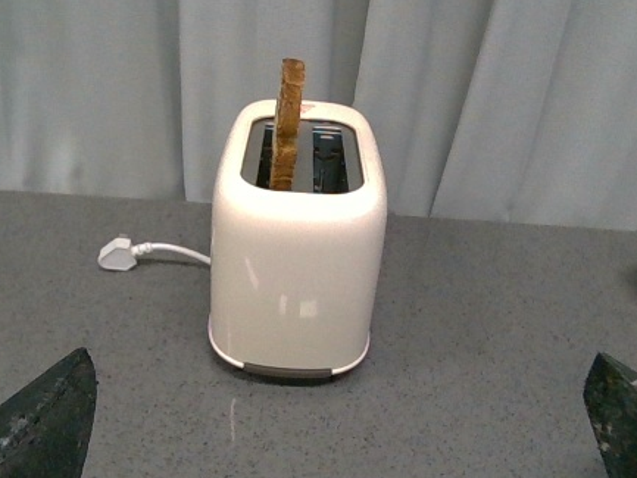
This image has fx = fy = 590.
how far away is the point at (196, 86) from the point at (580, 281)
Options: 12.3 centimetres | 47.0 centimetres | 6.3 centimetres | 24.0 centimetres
47.0 centimetres
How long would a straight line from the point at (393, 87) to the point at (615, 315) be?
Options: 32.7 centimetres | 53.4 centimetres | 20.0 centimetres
32.7 centimetres
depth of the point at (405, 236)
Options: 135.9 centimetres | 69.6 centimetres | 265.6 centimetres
69.6 centimetres
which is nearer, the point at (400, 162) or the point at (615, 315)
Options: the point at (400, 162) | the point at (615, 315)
the point at (615, 315)
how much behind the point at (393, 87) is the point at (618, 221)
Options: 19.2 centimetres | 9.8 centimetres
9.8 centimetres
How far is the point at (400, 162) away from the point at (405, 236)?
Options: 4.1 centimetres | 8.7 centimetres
8.7 centimetres
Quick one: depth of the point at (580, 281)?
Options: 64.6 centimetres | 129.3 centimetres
64.6 centimetres
